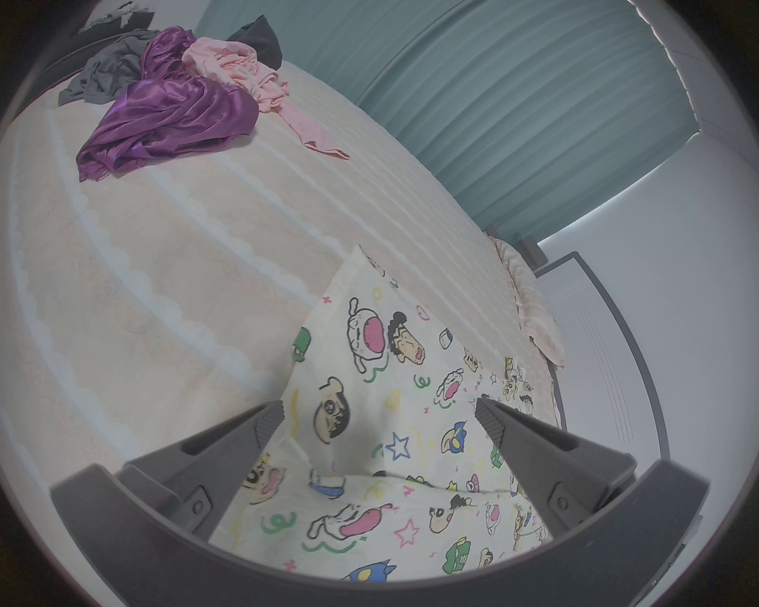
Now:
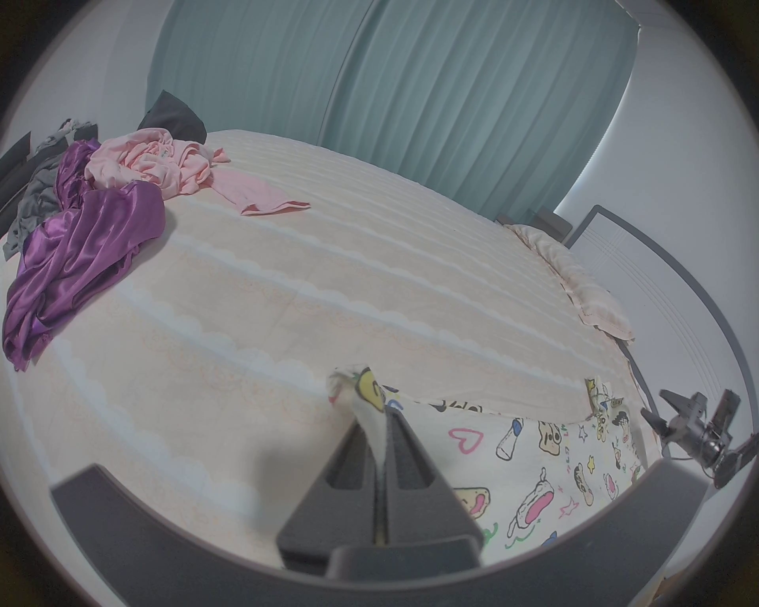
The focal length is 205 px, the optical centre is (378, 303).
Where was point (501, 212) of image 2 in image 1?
[492, 225]
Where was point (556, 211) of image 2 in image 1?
[540, 244]
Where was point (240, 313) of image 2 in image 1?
[305, 203]
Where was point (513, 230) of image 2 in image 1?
[494, 242]
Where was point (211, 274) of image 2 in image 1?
[286, 175]
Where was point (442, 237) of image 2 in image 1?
[432, 219]
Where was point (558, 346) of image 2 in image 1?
[490, 323]
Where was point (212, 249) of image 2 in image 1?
[285, 159]
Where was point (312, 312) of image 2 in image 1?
[345, 221]
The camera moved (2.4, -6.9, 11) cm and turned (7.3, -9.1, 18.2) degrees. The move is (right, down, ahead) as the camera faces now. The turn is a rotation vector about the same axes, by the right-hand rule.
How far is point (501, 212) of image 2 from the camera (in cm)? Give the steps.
In image 1: (492, 225)
Lens distortion: too large to triangulate
Estimated depth: about 120.9 cm
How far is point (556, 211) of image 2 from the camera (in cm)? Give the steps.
In image 1: (540, 244)
Lens distortion: too large to triangulate
Estimated depth: about 109.5 cm
